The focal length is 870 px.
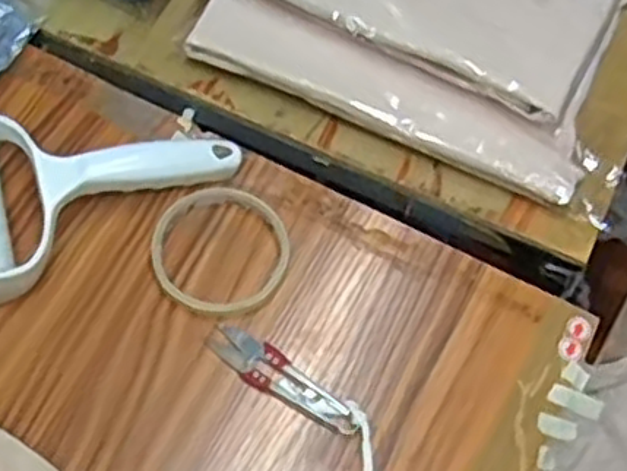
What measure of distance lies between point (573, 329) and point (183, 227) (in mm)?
253

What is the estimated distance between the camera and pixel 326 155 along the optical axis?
0.58 m

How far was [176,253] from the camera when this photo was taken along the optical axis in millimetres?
545

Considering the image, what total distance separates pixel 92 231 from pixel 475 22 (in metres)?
0.28

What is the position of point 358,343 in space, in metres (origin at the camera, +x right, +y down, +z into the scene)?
(0.028, 0.065, 0.532)

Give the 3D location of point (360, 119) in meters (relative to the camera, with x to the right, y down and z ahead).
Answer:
(0.031, -0.076, 0.571)

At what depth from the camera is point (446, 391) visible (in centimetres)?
52.3

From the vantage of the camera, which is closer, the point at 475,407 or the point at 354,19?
the point at 475,407

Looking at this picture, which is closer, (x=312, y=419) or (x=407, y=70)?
(x=312, y=419)

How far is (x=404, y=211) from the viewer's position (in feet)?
1.94

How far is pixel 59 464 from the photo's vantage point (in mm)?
486

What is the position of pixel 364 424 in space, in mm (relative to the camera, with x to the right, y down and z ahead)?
(29, 109, 503)

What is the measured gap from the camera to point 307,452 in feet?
1.65

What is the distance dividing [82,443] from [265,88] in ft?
0.85

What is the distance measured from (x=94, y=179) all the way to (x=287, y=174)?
127mm

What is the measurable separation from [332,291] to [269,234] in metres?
0.06

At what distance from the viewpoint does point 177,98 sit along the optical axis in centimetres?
61.4

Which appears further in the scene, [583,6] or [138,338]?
[583,6]

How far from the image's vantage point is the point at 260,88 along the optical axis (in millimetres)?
593

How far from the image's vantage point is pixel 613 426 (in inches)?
33.80

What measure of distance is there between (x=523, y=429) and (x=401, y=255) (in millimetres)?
129
